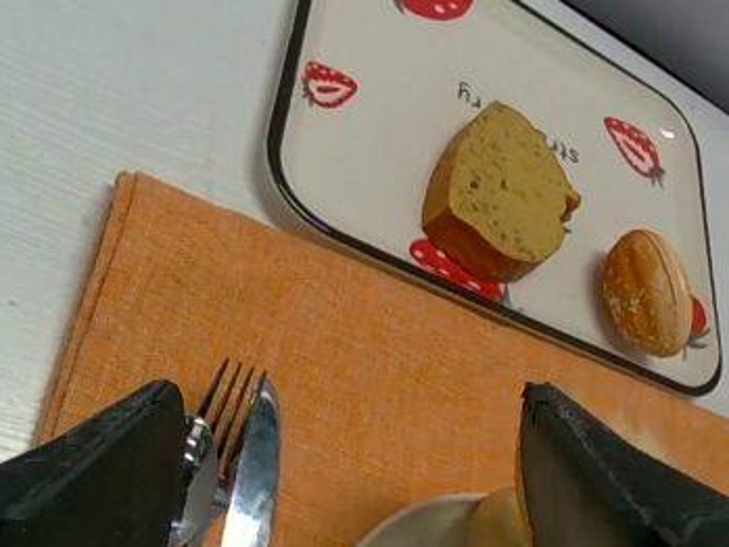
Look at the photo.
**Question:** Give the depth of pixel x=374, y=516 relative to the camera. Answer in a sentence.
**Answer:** The depth is 37.4 centimeters.

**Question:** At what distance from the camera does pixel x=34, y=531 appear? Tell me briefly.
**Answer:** 8.5 centimeters or so.

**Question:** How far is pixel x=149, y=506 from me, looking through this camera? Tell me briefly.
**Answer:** Roughly 12.5 centimeters from the viewpoint.

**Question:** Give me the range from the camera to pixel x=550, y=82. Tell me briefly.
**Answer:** About 60.6 centimeters from the camera.

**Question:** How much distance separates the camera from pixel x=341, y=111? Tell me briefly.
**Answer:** Roughly 47.5 centimeters.

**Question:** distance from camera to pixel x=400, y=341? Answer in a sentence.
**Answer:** That's 41.6 centimeters.

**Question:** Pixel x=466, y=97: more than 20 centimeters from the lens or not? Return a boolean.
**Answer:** True

